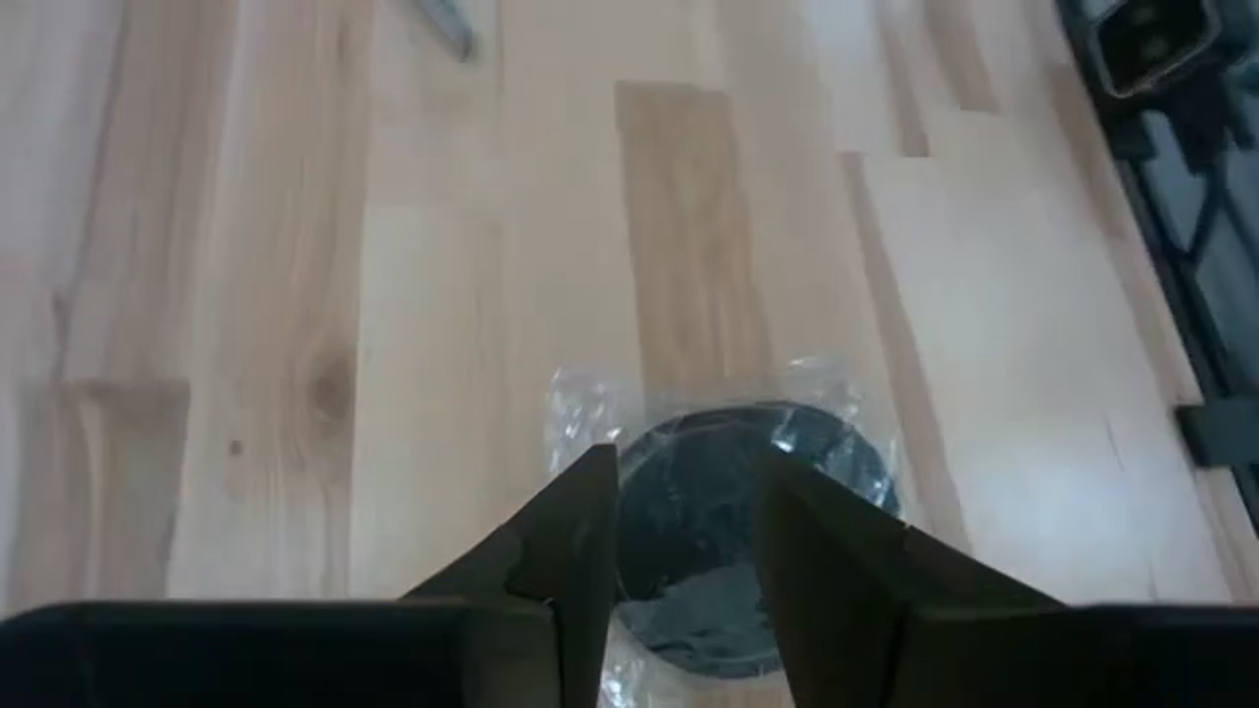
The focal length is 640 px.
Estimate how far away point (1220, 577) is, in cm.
22.8
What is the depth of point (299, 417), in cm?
18.0
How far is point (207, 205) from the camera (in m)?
0.195
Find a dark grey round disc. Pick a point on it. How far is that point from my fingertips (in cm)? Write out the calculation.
Where the fingertips would meet: pixel (692, 471), depth ≈ 11.0 cm
Dark grey round disc: pixel (689, 589), depth ≈ 17.3 cm
Ahead = object depth − fingertip depth = 17.3 − 11.0 = 6.3 cm
Right of the fingertips ≈ 0.5 cm
Down from the fingertips ≈ 4.3 cm
Distance = √(ahead² + right² + down²) = √(6.3² + 0.5² + 4.3²) = 7.6 cm
